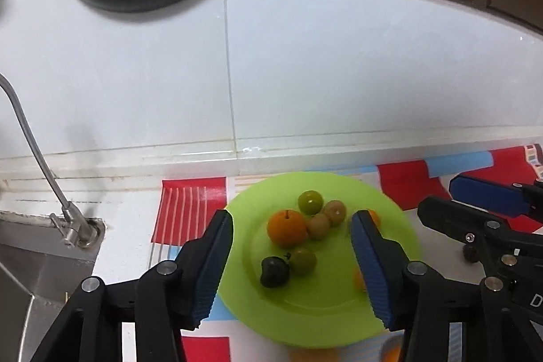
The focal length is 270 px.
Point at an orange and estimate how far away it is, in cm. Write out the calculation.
Location: (286, 224)
Edges: (268, 233), (305, 224)
Size in the image = sqrt((305 - 268)**2 + (233 - 224)**2) = 38 px
True size ~ 3.9 cm
Depth = focal length * true size / size in the image = 270 * 3.9 / 38 = 27.7 cm
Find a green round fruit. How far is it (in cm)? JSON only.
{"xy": [311, 200], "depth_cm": 30.8}
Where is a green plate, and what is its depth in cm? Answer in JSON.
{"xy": [320, 308], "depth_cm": 21.9}
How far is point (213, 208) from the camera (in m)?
0.31
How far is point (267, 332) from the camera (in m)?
0.19
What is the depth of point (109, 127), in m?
0.30
